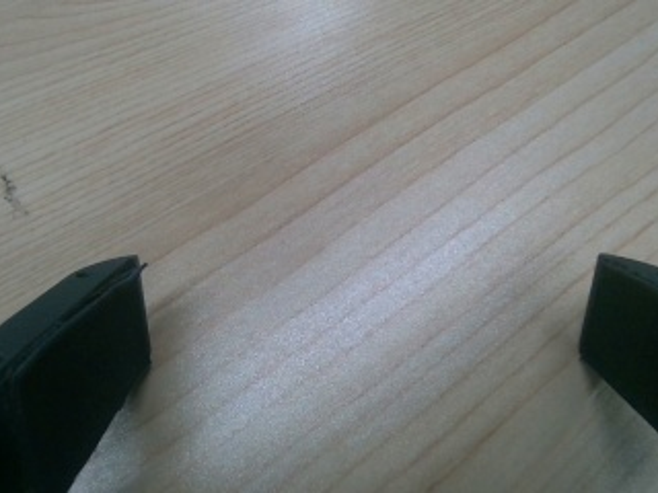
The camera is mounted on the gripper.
What's the camera depth reading for the surface at (103,134)?
[1] 12 centimetres
[2] 25 centimetres
[3] 110 centimetres
[4] 53 centimetres

[1] 12 centimetres

distance camera the surface at (188,415)
[1] 19 centimetres
[2] 4 centimetres
[3] 9 centimetres

[3] 9 centimetres

Where along the depth axis is the surface at (587,331), counting from the camera?
[1] 15 centimetres
[2] 24 centimetres
[3] 9 centimetres
[4] 39 centimetres

[3] 9 centimetres

Which is more close to camera, the surface at (40,31) or the surface at (282,208)?
[1] the surface at (282,208)
[2] the surface at (40,31)

[1] the surface at (282,208)

Guess how far the surface at (116,21) is from the lens.
[1] 8 centimetres
[2] 14 centimetres

[2] 14 centimetres

Compute the depth of the surface at (247,19) in camera coordinates.
[1] 14 centimetres
[2] 7 centimetres
[3] 3 centimetres

[1] 14 centimetres

